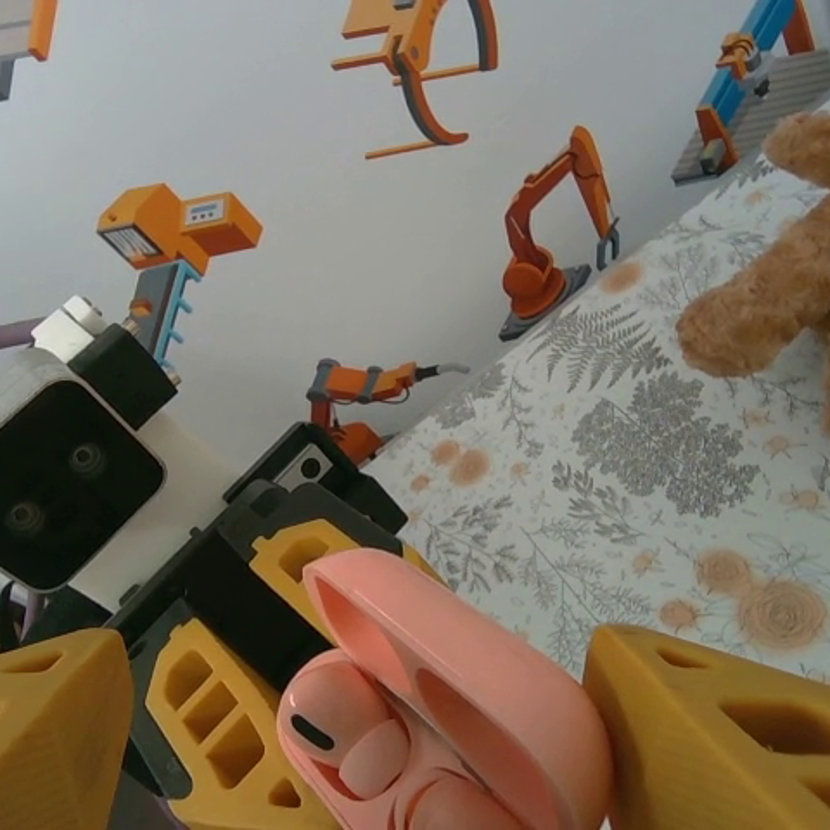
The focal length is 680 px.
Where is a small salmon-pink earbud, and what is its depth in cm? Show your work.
Pixel: (338, 718)
Endpoints: (296, 676), (396, 777)
Apparent span = √((396 − 296)² + (777 − 676)²) = 142 px
Real span ≈ 2.2 cm
Distance from the camera = focal length × real span / apparent span = 680 × 2.2 / 142 = 10.5 cm
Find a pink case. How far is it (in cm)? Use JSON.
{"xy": [491, 699], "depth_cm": 8.0}
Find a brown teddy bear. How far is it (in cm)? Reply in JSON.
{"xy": [829, 277], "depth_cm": 42.3}
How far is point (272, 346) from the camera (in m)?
0.719
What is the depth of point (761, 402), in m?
0.482
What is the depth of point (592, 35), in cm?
63.7
